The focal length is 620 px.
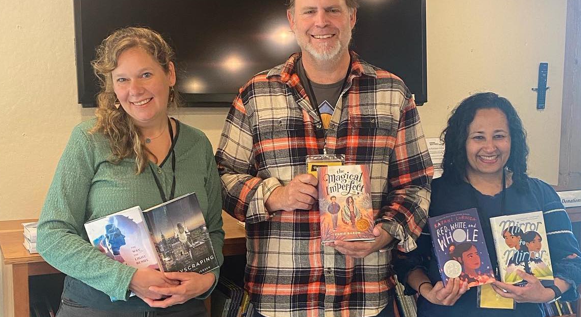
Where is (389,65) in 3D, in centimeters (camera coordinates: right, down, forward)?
(43, -41, 267)

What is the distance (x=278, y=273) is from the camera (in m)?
1.65

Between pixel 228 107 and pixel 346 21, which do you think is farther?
pixel 228 107

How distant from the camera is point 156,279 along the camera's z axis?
1.44m

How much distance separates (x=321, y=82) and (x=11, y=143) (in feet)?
3.92

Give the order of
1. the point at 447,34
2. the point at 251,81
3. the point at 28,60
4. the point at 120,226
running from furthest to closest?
the point at 447,34 > the point at 28,60 > the point at 251,81 > the point at 120,226

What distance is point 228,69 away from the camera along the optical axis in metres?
2.44

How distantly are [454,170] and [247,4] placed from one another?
3.67ft

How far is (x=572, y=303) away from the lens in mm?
2679

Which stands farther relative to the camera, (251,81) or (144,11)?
(144,11)

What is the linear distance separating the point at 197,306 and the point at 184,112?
3.45ft

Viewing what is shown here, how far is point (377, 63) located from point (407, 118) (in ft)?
3.20

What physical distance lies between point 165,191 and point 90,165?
185 millimetres

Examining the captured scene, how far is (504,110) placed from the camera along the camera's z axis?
69.8 inches

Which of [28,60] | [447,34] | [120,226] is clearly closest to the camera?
[120,226]

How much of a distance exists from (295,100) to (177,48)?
2.77 feet

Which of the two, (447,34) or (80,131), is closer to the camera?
(80,131)

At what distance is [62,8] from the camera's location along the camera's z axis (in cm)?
224

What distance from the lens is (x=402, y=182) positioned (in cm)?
172

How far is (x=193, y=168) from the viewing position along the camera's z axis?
159 cm

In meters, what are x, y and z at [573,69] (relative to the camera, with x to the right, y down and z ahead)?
(1.45, -0.46, 3.12)

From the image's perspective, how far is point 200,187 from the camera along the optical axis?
5.23ft

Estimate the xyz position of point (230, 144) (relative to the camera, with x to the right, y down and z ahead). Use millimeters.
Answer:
(-166, -40, 1719)
